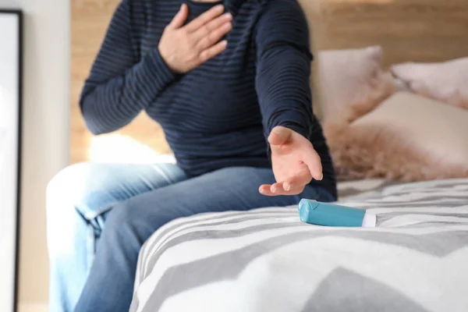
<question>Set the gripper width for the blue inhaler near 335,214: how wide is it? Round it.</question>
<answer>1 in</answer>
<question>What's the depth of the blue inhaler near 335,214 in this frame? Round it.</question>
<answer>40 in</answer>
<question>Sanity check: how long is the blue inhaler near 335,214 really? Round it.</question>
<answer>4 in</answer>
